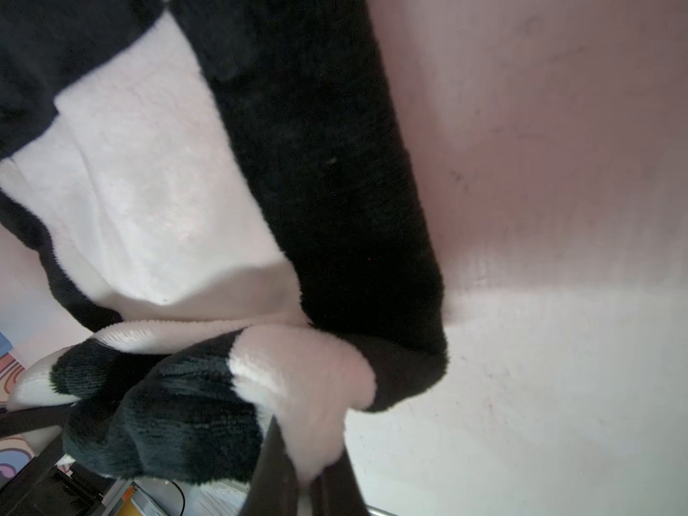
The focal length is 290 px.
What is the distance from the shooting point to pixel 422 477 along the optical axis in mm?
175

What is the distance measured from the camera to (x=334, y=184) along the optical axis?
0.269ft

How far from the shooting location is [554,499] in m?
0.144

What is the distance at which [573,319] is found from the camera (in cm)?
9.5

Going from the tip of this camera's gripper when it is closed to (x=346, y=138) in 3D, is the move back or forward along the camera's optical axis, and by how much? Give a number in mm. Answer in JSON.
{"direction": "back", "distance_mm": 19}

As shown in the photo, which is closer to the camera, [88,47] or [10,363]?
[88,47]

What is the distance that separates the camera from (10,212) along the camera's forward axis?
140 mm

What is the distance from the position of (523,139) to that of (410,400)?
11.3 centimetres

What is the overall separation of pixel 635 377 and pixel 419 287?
7.1cm

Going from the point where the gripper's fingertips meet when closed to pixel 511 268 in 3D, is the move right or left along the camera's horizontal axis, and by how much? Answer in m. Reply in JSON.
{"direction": "right", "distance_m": 0.059}

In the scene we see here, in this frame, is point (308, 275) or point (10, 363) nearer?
point (308, 275)

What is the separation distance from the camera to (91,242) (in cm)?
13.8

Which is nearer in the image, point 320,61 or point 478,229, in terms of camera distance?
point 320,61

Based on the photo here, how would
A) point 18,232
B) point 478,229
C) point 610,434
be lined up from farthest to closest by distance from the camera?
point 18,232, point 610,434, point 478,229

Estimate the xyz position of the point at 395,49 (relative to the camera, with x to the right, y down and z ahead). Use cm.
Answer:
(1.2, -4.7, 7.2)

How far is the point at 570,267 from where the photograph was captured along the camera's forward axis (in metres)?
0.087

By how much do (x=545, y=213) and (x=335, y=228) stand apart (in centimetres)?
5.6

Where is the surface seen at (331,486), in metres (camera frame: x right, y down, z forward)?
(-0.003, 0.047, 0.064)

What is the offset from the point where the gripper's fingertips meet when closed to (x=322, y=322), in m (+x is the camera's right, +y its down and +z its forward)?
(0.001, -0.028, 0.014)

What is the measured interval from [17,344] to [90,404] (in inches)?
18.17

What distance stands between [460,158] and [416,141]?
1.2 cm

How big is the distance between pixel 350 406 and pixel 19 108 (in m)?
0.160

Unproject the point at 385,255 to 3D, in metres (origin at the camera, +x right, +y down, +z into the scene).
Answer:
(0.012, -0.001, 0.091)

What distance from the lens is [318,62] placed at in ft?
0.221

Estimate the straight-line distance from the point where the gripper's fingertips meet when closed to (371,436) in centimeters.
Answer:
9.2

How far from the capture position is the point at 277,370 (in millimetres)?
78

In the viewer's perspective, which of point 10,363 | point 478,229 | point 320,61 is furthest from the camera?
point 10,363
